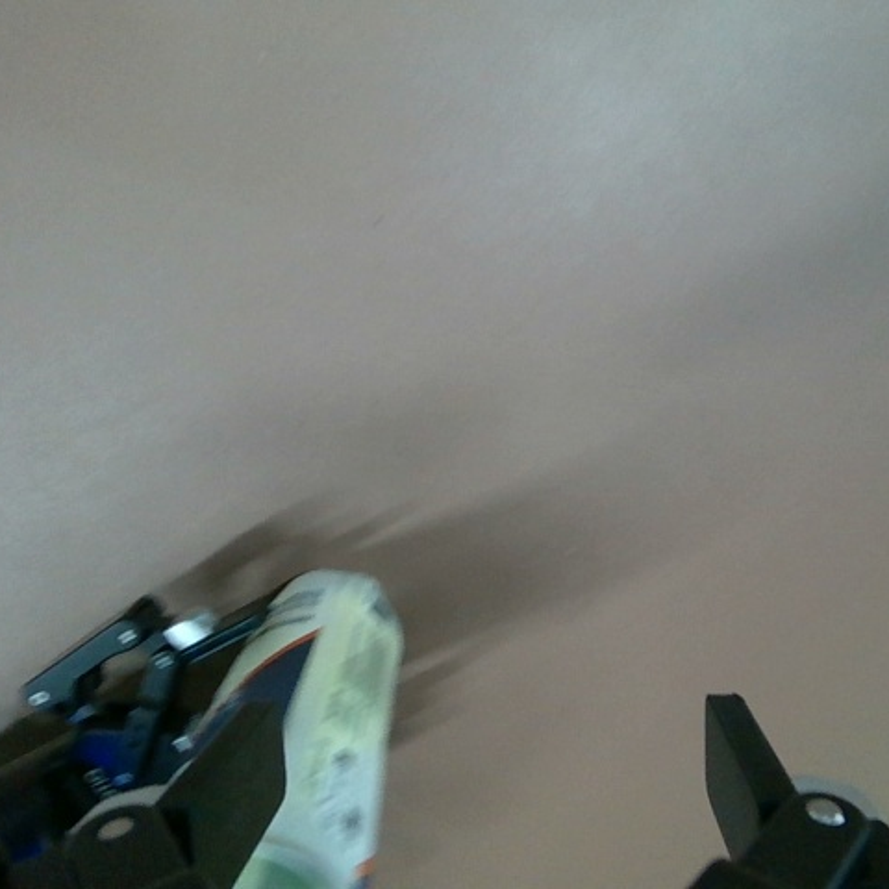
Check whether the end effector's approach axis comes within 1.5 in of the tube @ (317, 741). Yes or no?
No
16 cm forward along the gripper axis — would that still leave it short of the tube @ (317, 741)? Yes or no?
No
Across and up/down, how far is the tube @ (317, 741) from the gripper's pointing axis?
2.8 in to the left / 2.4 in down
